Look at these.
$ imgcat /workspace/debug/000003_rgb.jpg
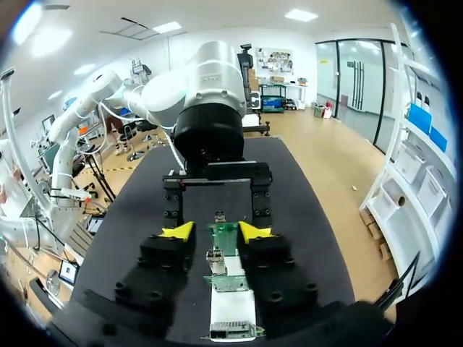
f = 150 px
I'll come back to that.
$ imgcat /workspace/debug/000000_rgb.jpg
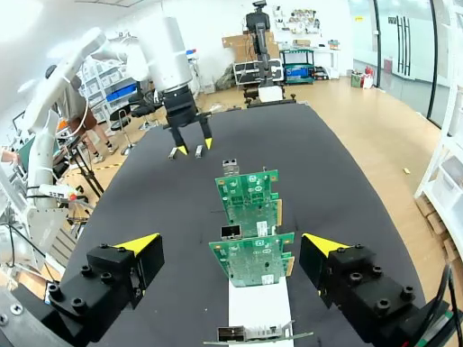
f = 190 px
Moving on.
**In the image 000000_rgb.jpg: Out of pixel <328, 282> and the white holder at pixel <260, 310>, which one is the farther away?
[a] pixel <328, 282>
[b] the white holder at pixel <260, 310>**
b

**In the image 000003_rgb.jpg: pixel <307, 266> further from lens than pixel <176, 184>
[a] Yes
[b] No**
a

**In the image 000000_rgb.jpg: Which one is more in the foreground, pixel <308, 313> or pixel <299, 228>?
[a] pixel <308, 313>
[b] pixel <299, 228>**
a

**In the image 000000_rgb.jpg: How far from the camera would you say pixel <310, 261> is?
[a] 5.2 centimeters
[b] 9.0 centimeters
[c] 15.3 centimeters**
b

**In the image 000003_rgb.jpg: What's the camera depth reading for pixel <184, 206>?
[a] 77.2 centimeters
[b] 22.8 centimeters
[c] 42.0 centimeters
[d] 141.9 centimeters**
c

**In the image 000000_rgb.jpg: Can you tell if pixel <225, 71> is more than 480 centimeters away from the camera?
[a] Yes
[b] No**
b

